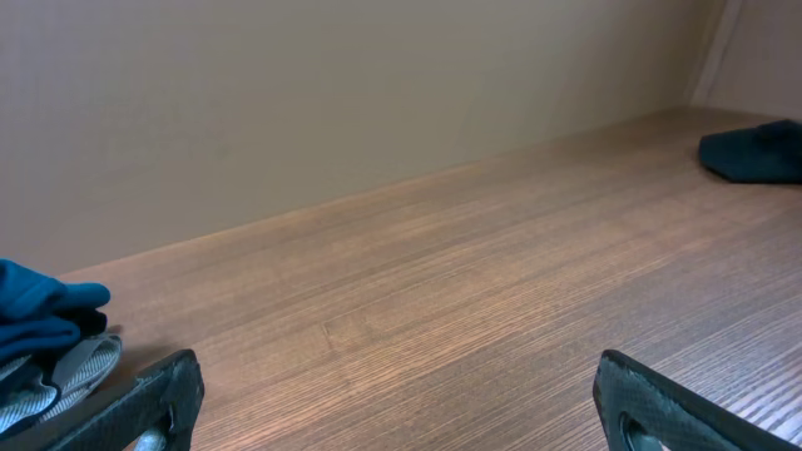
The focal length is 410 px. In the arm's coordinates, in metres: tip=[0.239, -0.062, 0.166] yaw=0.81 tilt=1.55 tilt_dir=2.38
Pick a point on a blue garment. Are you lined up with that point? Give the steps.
Blue garment: at (38, 298)
Spot straight below the gripper: below the image
Gap right in the image ≈ -0.227 m
Gap up in the image ≈ 0.129 m
Image right, in the arm's axes = (cos(yaw), sin(yaw)) = (cos(0.81), sin(0.81)) = (0.689, 0.724)
Image up, in the arm's axes = (-sin(yaw), cos(yaw)) = (-0.724, 0.689)
Move = gap right * image right + gap up * image up = -0.227 * (0.689, 0.724) + 0.129 * (-0.724, 0.689) = (-0.250, -0.075) m
Target = tip + move = (0.239, -0.062) + (-0.250, -0.075) = (-0.011, -0.137) m
Distance to move = sqrt((-0.250)^2 + (-0.075)^2) = 0.261 m
Lined up (within 0.02 m)? 0.261 >= 0.02, so no
